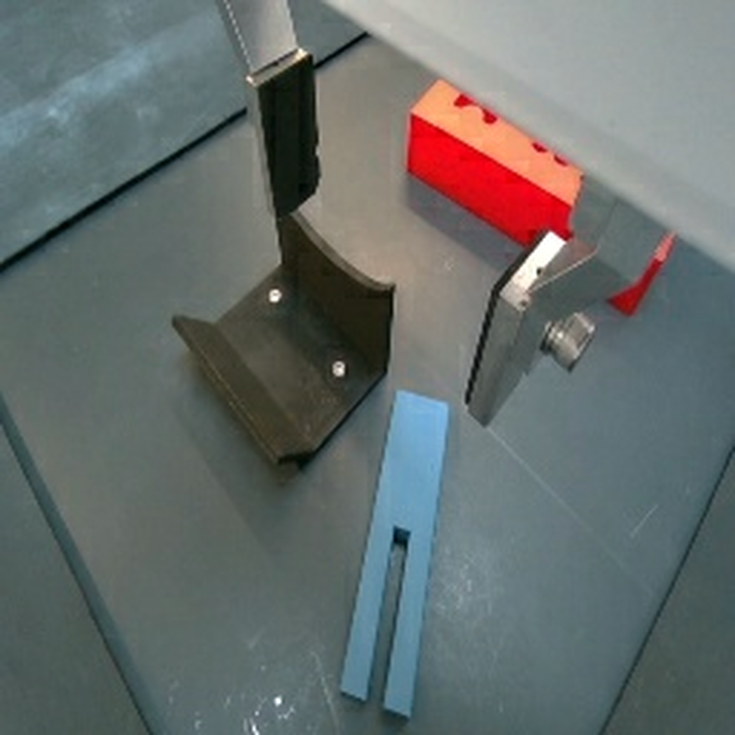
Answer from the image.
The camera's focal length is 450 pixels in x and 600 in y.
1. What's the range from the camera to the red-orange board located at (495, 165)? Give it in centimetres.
38.4 cm
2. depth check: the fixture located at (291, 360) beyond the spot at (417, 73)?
No
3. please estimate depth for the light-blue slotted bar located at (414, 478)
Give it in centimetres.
29.4 cm
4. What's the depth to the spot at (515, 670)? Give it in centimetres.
25.9 cm
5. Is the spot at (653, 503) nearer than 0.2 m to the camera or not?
No
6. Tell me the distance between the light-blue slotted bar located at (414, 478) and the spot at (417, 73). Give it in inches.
15.6 in
